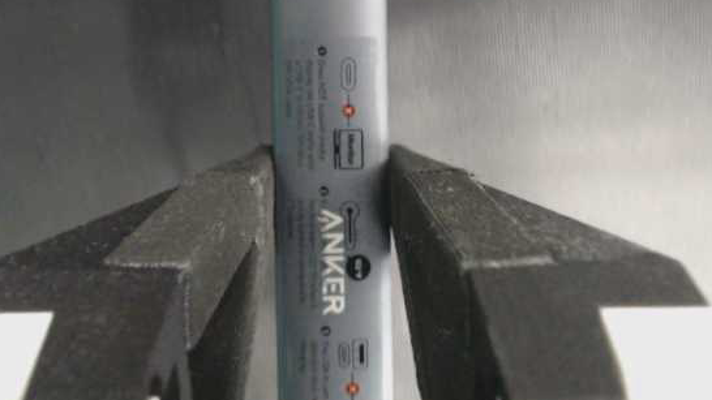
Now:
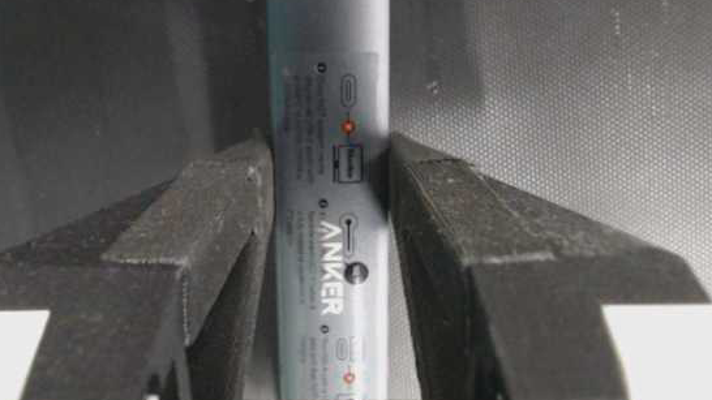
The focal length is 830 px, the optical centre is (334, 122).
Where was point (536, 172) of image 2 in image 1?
hidden
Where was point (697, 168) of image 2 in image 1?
hidden
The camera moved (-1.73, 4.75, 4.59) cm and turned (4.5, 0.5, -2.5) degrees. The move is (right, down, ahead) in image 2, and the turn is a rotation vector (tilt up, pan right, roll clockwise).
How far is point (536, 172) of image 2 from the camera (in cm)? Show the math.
Same point in image 1: hidden, so can't triangulate
Estimated depth ≈ 16.2 cm
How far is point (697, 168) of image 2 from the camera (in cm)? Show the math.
Same point in image 1: hidden, so can't triangulate
Estimated depth ≈ 16.1 cm
